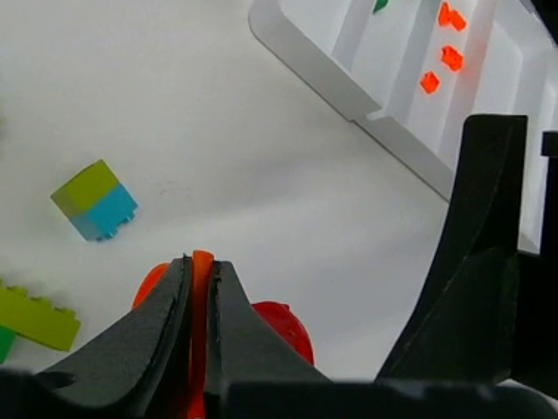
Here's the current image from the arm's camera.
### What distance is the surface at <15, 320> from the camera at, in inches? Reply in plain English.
It's 12.2 inches away.

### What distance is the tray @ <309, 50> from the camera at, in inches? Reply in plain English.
It's 18.8 inches away.

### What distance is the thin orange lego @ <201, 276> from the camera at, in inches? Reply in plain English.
It's 5.1 inches away.

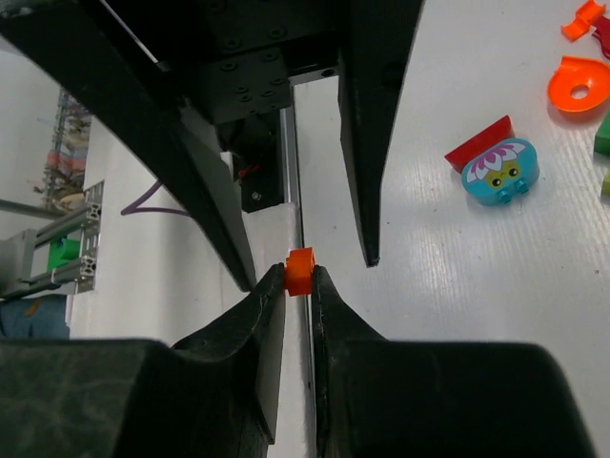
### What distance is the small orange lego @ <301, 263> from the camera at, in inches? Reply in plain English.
It's 5.8 inches away.

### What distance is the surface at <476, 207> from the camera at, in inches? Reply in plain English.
It's 14.0 inches away.

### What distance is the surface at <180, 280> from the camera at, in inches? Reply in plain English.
It's 23.7 inches away.

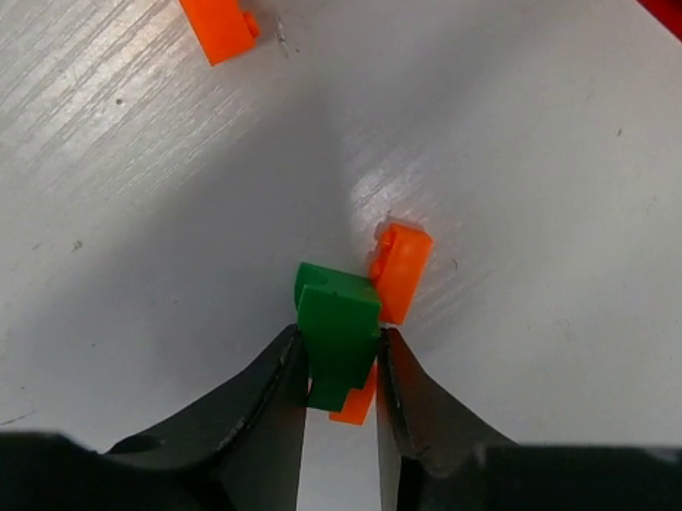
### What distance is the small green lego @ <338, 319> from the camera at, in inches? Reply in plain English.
It's 5.3 inches away.

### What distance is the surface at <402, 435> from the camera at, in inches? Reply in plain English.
It's 3.1 inches away.

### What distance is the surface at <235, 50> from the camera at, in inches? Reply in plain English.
It's 4.4 inches away.

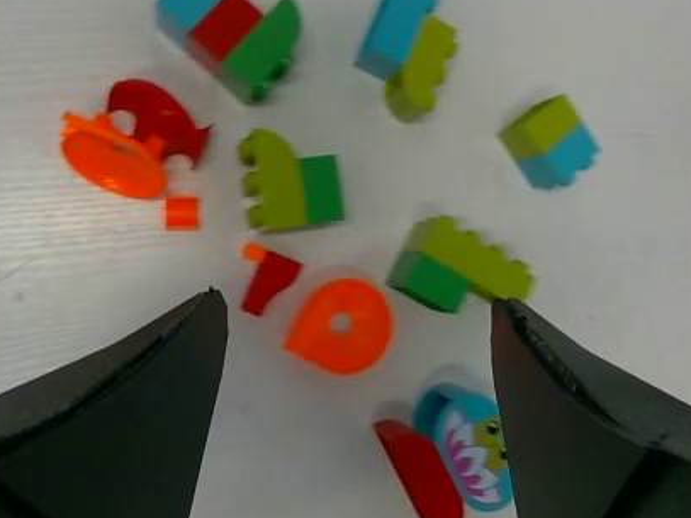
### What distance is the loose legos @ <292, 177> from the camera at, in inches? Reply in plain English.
It's 12.3 inches away.

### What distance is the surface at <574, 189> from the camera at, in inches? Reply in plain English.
It's 15.2 inches away.

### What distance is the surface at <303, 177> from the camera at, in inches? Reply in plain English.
It's 12.3 inches away.

